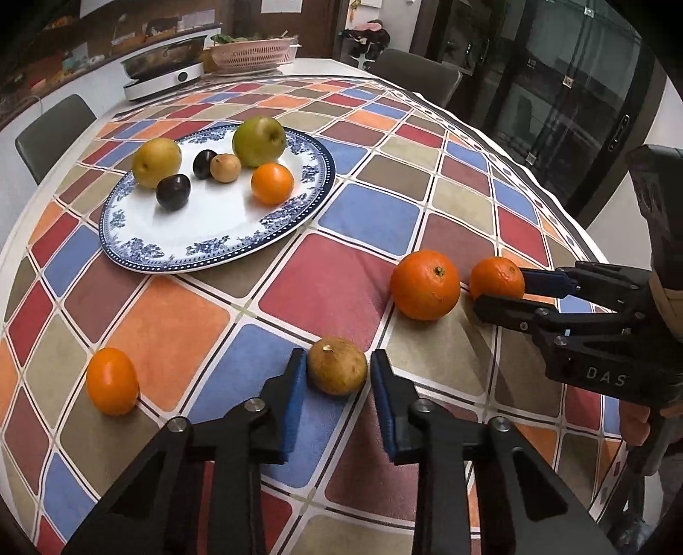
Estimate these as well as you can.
Input: Measured from the camera, what are the coordinates of the green pear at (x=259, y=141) along x forward, y right, z down? Please use millimetres.
Output: (188, -66, -125)
